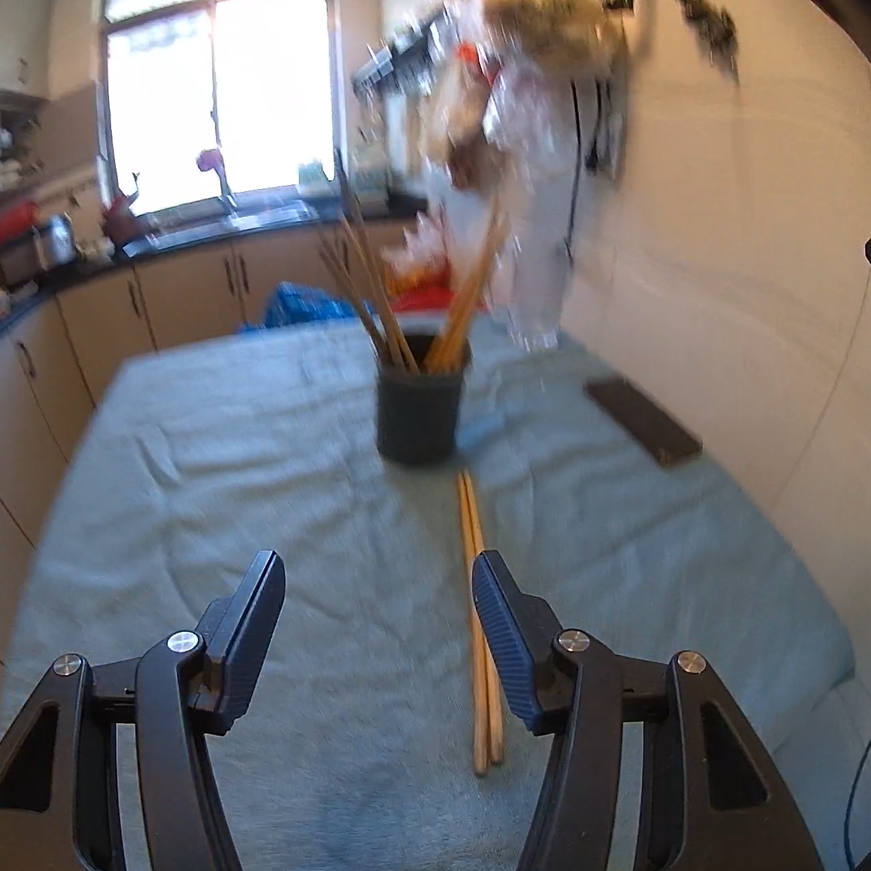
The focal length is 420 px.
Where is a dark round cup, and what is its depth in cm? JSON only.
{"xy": [415, 405], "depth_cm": 32.9}
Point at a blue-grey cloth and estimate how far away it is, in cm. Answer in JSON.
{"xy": [219, 451], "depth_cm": 39.5}
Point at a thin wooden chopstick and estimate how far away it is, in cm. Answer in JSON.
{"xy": [482, 735], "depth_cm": 18.6}
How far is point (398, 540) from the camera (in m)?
0.308
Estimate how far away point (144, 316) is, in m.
1.309
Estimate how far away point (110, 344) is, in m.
1.325
